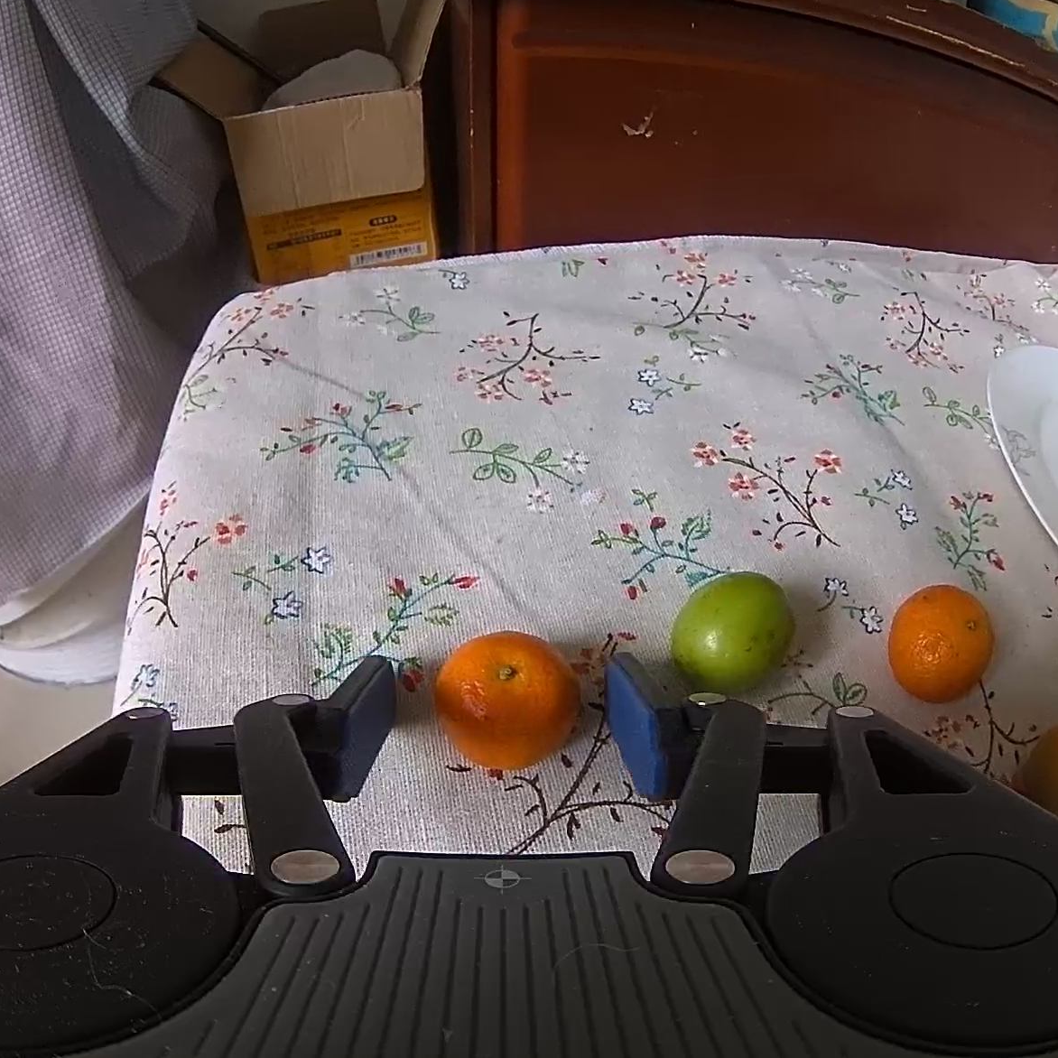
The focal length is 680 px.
* **the orange fruit seen at (x=505, y=693) width, estimated:** 1.2 inches
